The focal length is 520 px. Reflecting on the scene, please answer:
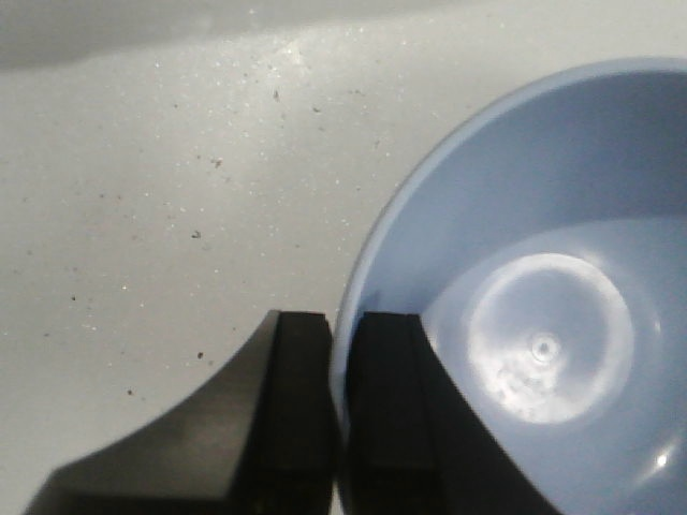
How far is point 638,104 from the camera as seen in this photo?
12.0 cm

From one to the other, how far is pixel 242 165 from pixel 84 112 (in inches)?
2.01

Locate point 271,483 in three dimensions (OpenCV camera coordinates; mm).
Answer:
(-10, 33, 70)

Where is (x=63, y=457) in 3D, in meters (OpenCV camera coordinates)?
(-0.085, 0.068, 0.160)

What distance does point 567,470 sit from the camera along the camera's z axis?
15.6 centimetres

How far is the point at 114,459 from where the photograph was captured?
0.07 metres

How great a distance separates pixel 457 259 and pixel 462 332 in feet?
0.08

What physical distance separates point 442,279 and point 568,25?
0.288 ft

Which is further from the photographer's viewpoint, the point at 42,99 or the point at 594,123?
the point at 42,99

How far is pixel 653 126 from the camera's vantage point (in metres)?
0.12

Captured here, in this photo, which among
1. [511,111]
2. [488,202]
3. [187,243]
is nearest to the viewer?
[511,111]

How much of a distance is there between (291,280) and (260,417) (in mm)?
85

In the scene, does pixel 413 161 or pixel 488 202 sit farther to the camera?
pixel 413 161

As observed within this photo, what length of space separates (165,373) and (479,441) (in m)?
0.11

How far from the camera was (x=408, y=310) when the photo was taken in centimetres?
14.9

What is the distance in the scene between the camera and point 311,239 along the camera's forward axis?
0.16 m

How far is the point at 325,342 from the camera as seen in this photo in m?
0.10

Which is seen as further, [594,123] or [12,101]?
[12,101]

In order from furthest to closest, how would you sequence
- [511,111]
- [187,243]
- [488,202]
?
[187,243] → [488,202] → [511,111]

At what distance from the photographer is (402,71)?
163 mm

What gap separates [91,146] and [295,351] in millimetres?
106

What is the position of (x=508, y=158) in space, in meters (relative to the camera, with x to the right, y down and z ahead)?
(0.041, -0.019, 0.132)

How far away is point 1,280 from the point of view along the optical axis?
0.16 metres
